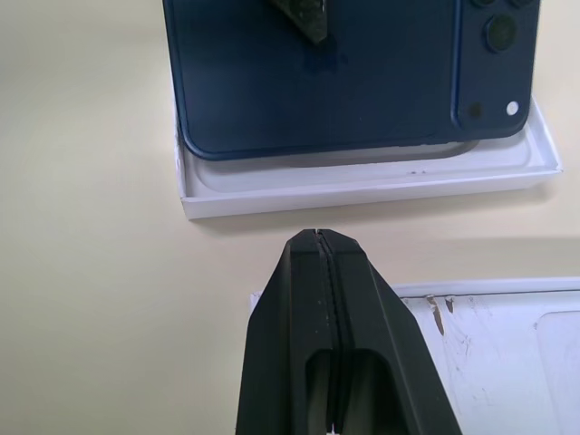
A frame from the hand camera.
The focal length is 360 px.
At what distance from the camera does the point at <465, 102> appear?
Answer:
Roughly 6.2 in.
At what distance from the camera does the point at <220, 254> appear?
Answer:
Roughly 5.8 in.
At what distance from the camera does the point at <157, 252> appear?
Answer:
Roughly 5.8 in.
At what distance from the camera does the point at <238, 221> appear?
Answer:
Roughly 6.0 in.
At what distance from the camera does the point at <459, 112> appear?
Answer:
Roughly 6.2 in.
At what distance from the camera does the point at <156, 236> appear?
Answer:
Roughly 5.8 in.
